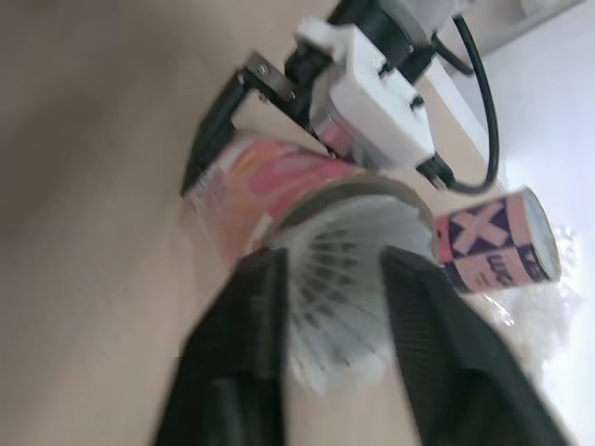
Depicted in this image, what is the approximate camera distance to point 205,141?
0.611 ft

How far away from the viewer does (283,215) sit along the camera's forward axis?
0.10 metres

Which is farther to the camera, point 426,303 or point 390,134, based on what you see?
point 390,134

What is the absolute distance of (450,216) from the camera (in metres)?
0.27

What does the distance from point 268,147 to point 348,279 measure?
0.06m

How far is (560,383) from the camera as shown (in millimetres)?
520

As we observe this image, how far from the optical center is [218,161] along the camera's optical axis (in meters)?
0.18

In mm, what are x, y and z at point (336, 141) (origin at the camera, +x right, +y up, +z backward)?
(14, 30, -136)

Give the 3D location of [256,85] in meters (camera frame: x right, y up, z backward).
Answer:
(-0.021, 0.067, -0.179)

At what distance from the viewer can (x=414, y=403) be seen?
7.6 cm

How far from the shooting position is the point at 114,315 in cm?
17.8

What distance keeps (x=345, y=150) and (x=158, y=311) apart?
0.426 feet

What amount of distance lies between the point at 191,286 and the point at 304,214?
0.427 feet

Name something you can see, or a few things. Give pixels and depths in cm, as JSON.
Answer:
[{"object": "shuttlecock", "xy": [338, 279], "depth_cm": 12.2}]

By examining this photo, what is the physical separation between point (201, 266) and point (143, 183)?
0.06 meters

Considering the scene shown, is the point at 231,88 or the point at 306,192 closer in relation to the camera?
the point at 306,192

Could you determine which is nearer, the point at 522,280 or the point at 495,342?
the point at 495,342

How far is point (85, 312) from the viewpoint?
16.9 centimetres
